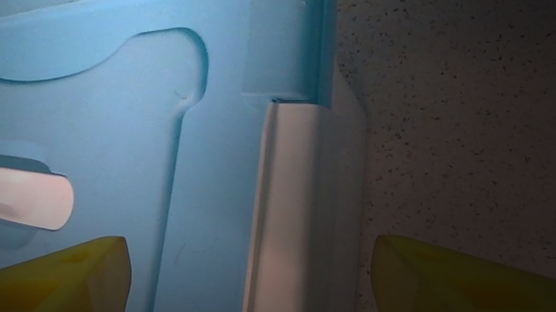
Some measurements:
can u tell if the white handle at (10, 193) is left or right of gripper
Left, no doubt.

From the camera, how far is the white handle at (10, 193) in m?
It's roughly 0.201 meters from the lens.

